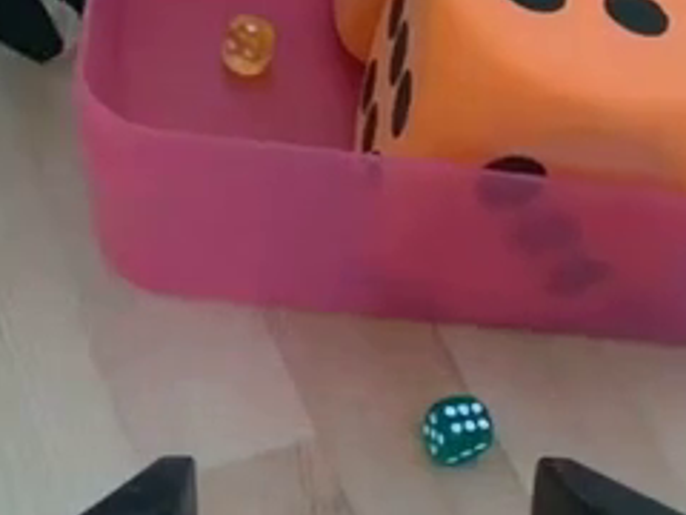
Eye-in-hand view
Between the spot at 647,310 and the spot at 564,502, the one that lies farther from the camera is the spot at 647,310.
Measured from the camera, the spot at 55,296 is twenty-four centimetres away.
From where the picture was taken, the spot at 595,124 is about twenty-one centimetres away.
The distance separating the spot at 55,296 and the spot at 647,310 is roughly sixteen centimetres.
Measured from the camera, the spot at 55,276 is twenty-five centimetres away.
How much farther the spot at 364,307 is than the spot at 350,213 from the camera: four centimetres.
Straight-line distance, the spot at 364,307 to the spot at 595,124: eight centimetres.
